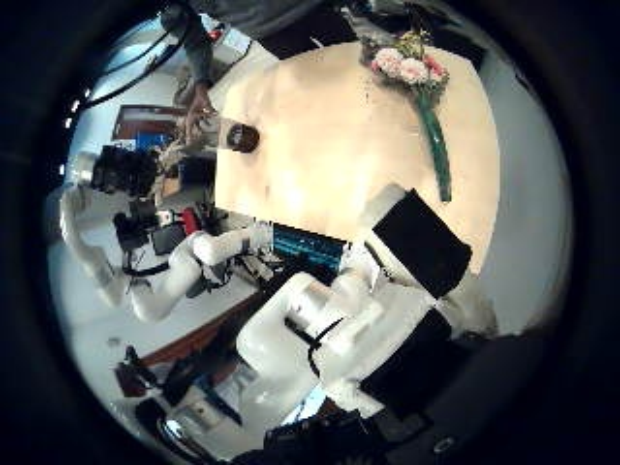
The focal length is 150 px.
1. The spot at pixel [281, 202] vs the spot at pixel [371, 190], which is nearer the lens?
the spot at pixel [371, 190]
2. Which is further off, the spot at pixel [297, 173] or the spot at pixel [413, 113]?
the spot at pixel [297, 173]
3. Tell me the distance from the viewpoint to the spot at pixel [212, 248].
0.426 m
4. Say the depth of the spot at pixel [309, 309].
0.219 m
